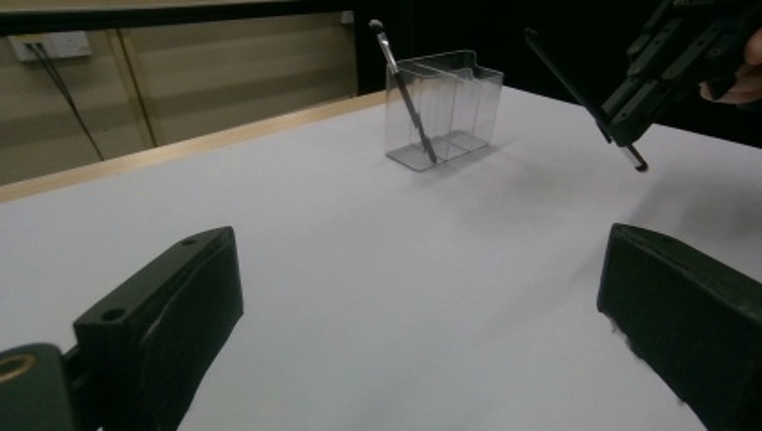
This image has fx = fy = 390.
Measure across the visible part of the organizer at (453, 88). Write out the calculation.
Real span ≈ 12.2 cm
Edge pixels: (443, 54), (443, 162)
Span in the image = 162 - 54 = 108 px
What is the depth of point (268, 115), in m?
1.633
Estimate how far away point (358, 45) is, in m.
1.408
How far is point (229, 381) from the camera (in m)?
0.207
